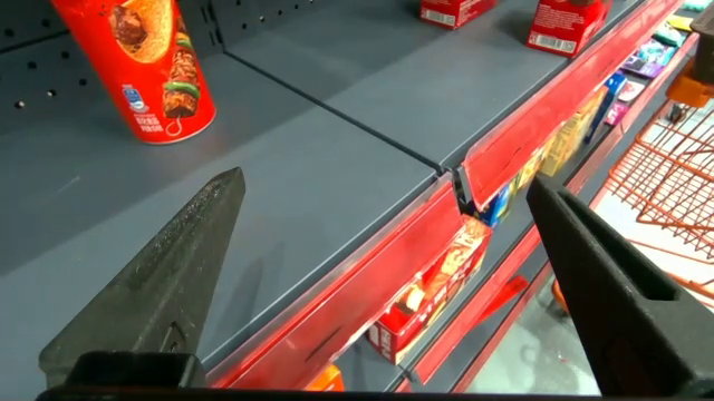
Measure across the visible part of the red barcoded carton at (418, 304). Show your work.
Physical size ≈ 25.2 cm
Edges: (380, 351), (485, 225)
Size in pixels = √((485 − 380)² + (351 − 225)²) = 164 px
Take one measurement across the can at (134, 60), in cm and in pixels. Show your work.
Physical size ≈ 6.3 cm
Edges: (102, 81), (185, 29)
Size in pixels = √((185 − 102)² + (81 − 29)²) = 98 px
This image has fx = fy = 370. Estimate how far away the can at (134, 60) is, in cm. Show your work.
Depth = focal length × physical size / size in pixels = 370 × 6.3 / 98 = 23.8 cm
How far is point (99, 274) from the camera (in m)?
0.19
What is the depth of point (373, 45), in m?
0.35
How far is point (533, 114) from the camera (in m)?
0.30
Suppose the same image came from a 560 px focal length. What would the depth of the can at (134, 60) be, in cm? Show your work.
Depth = focal length × physical size / size in pixels = 560 × 6.3 / 98 = 36.0 cm
